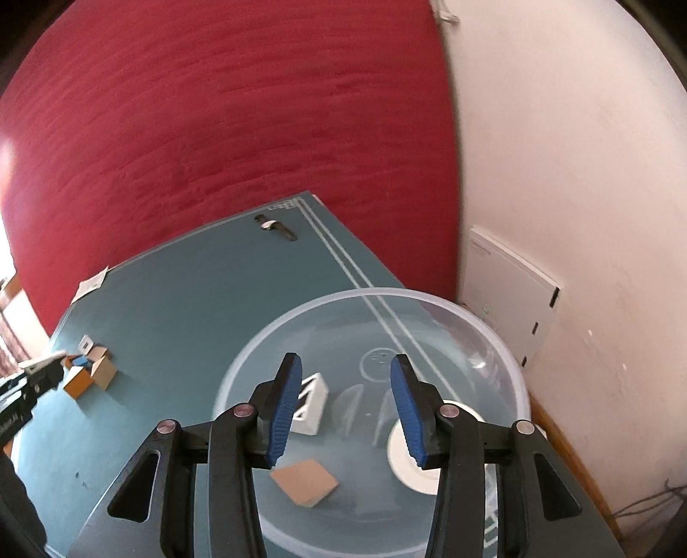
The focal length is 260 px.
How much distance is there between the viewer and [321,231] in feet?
1.50

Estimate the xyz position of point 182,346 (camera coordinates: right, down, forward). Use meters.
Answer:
(-0.197, 0.068, 0.276)

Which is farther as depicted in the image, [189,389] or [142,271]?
[142,271]

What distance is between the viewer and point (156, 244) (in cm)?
59.9

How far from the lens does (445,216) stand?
0.85 metres

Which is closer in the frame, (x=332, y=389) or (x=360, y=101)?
(x=332, y=389)

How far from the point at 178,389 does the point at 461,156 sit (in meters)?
0.96

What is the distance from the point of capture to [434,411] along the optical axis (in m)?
0.08

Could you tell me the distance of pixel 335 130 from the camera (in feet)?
1.99

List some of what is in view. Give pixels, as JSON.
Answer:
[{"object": "cream wall", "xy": [580, 172]}]

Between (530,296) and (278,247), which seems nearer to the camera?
(278,247)

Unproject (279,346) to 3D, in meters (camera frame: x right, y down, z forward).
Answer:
(-0.058, 0.050, 0.230)

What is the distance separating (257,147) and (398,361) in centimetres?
65.5

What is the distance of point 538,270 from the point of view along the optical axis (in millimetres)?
601

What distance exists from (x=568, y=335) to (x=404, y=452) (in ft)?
2.31

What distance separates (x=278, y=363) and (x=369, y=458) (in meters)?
0.12

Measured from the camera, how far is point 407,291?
24.7 cm

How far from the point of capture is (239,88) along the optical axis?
47.5 cm
